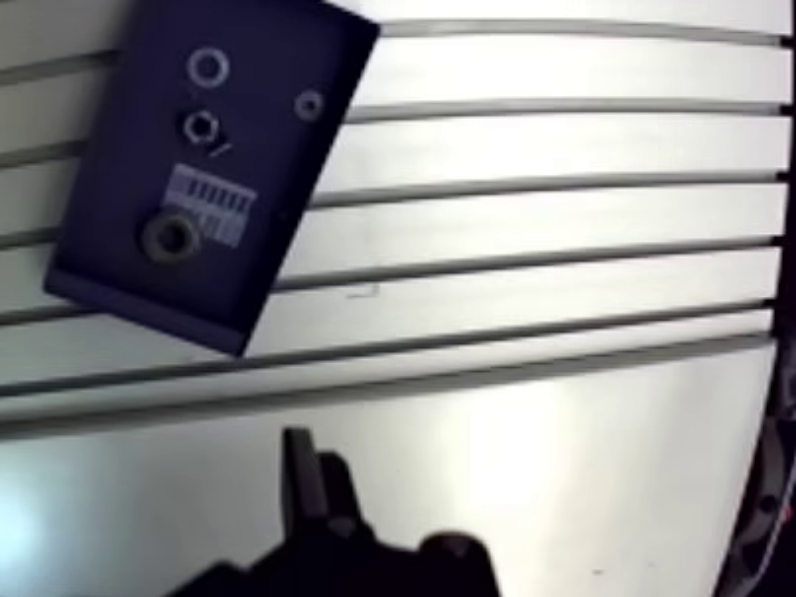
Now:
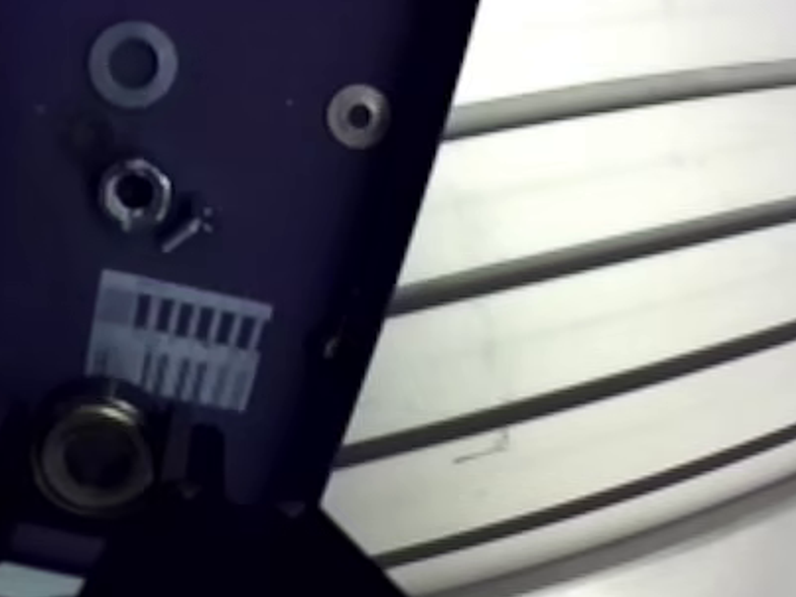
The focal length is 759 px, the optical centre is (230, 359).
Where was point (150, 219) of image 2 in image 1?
[206, 140]
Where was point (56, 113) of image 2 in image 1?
[166, 84]
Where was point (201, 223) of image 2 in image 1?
[231, 145]
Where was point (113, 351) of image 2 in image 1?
[174, 206]
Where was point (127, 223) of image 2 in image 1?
[194, 141]
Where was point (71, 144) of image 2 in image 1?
[172, 100]
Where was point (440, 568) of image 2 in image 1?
[337, 369]
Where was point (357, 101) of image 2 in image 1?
[310, 98]
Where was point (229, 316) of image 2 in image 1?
[235, 194]
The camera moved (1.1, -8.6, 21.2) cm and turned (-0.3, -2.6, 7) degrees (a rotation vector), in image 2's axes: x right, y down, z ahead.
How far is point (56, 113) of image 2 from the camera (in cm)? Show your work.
Match in image 1: (166, 84)
Lens distortion: too large to triangulate
Depth ≈ 19.3 cm
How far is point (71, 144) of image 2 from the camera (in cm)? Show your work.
Match in image 1: (172, 100)
Lens distortion: too large to triangulate
Depth ≈ 19.6 cm
